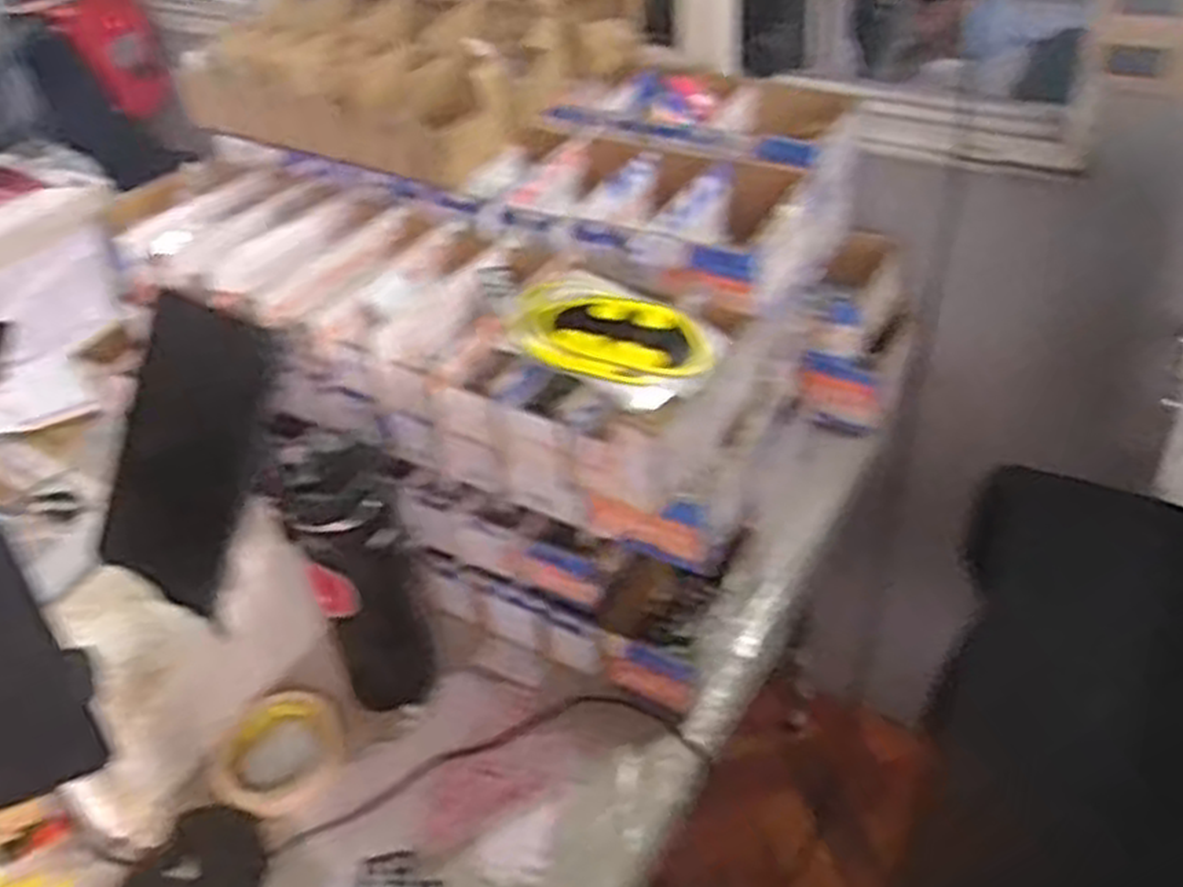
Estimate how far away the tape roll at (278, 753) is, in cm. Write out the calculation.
Endpoints: (327, 696), (240, 808)
Physical span ≈ 11.6 cm
Span in pixels = sqrt((327 - 240)^2 + (808 - 696)^2) = 142 px
Focal length ≈ 960 px
Distance = focal length * physical span / span in pixels = 960 * 11.6 / 142 = 78.4 cm
